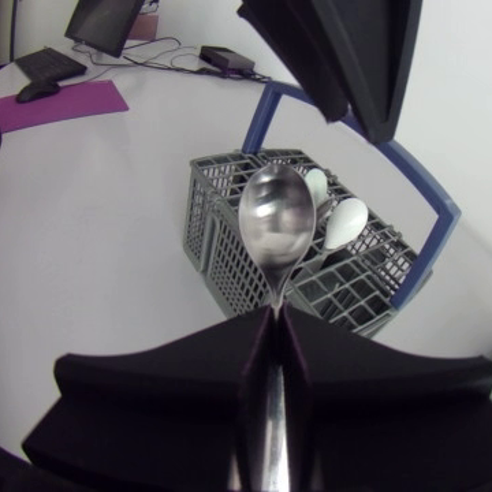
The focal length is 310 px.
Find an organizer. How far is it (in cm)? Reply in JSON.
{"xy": [354, 293], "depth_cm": 22.1}
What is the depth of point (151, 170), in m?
0.459
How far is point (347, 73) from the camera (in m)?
0.090
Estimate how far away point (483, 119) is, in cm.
56.1
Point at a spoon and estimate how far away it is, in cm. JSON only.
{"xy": [275, 211], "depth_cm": 10.6}
